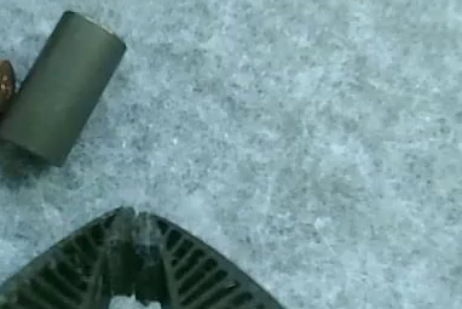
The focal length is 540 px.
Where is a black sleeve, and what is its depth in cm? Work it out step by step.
Pixel: (62, 89)
Edges: (27, 150), (97, 24)
Size in pixels = sqrt((97 - 27)**2 + (150 - 24)**2) = 144 px
Real size ~ 3.3 cm
Distance = focal length * real size / size in pixels = 540 * 3.3 / 144 = 12.4 cm
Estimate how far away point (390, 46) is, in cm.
14.3
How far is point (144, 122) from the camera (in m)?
0.139
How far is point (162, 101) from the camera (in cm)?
14.0
